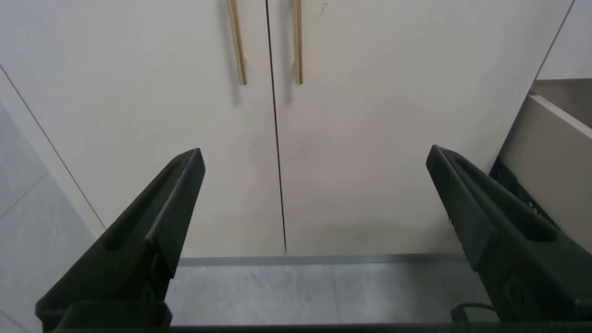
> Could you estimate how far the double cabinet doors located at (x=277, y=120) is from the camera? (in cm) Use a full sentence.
The camera is separated from the double cabinet doors located at (x=277, y=120) by 49.5 cm.
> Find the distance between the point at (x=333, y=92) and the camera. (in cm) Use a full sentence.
The point at (x=333, y=92) lies at roughly 46.4 cm from the camera.
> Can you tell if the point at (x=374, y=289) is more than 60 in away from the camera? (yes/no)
No
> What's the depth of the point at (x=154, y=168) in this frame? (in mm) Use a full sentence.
The point at (x=154, y=168) appears at a camera distance of 553 mm.
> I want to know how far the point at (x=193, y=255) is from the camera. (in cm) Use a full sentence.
From the lens, the point at (x=193, y=255) is about 73.8 cm away.
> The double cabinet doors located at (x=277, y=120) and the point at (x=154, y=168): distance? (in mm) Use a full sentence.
Between the double cabinet doors located at (x=277, y=120) and the point at (x=154, y=168), the distance is 253 mm.
